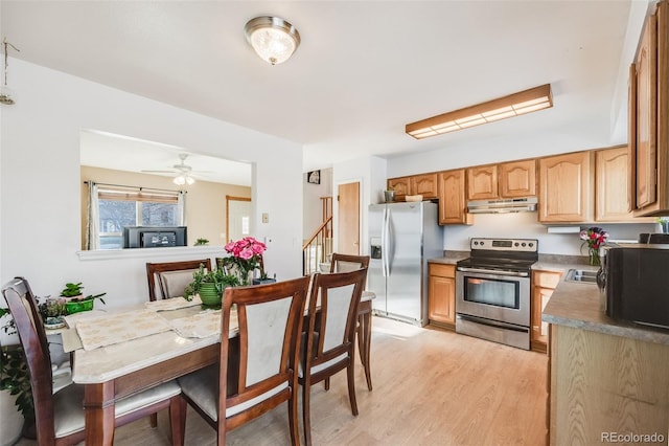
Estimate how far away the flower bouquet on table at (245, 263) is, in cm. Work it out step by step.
Edges: (245, 236), (245, 284)
Actual size ≈ 30.6 cm
Size in the image = 284 − 236 = 48 px
Focal length ≈ 300 px
Distance from the camera = focal length × actual size / size in the image = 300 × 30.6 / 48 = 191.2 cm
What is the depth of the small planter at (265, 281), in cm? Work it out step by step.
Edges: (252, 281), (276, 279)
Actual size ≈ 17.4 cm
Size in the image = √((276 − 252)² + (281 − 279)²) = 24 px
Distance from the camera = focal length × actual size / size in the image = 300 × 17.4 / 24 = 217.5 cm
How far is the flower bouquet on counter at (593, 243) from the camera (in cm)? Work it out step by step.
Edges: (593, 226), (593, 265)
Actual size ≈ 38.2 cm
Size in the image = 265 − 226 = 39 px
Distance from the camera = focal length × actual size / size in the image = 300 × 38.2 / 39 = 293.8 cm
